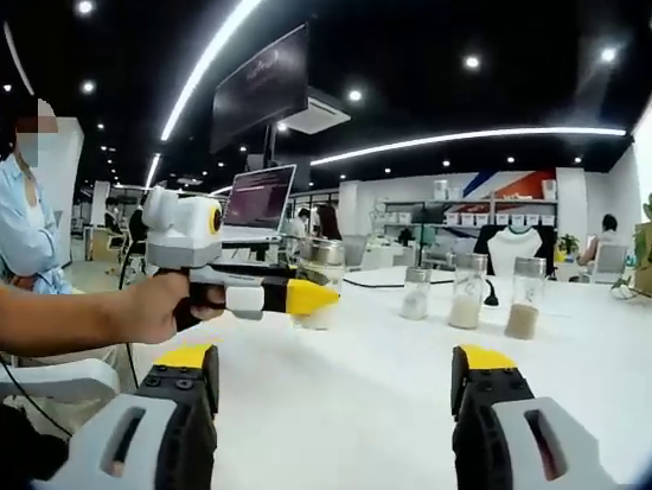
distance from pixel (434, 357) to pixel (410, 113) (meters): 3.9
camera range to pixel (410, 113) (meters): 3.3
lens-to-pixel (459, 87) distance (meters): 2.4
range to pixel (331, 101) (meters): 2.8
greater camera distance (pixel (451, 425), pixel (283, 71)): pixel (283, 71)
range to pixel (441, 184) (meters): 4.8
